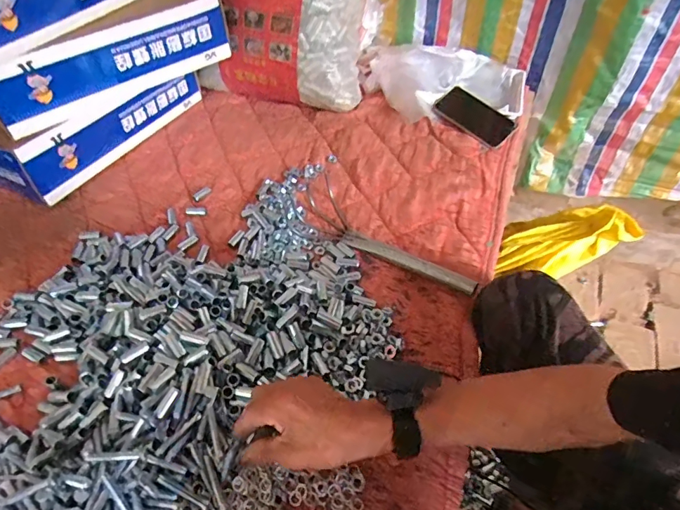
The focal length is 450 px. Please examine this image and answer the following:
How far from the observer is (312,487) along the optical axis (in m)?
0.466

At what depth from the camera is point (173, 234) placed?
69.6cm

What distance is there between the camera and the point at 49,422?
0.493 m

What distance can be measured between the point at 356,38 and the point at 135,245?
54.3 centimetres

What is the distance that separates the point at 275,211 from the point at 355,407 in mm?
372

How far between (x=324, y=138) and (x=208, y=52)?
0.246 metres

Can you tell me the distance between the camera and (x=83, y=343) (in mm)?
556

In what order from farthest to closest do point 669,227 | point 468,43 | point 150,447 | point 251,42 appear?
point 669,227, point 468,43, point 251,42, point 150,447

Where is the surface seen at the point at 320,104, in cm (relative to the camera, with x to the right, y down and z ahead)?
(-3.7, -28.8, 86.0)

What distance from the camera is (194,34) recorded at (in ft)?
2.430

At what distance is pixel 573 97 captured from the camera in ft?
2.928

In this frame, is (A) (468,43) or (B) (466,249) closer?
(B) (466,249)

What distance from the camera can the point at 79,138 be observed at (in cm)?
72.0

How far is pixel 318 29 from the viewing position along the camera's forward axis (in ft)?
2.513

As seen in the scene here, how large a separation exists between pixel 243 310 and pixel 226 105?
1.664 ft

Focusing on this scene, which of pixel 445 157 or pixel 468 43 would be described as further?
pixel 468 43

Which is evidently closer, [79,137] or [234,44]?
[79,137]

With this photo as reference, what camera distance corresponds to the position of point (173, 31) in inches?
28.22

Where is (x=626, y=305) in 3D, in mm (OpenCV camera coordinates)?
(713, 127, 1116)

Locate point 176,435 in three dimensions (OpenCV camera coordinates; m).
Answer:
(-0.169, 0.186, 0.464)

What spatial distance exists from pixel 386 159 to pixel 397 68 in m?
0.244

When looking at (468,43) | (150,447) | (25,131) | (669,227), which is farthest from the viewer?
(669,227)

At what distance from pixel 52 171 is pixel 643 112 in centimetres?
107.2
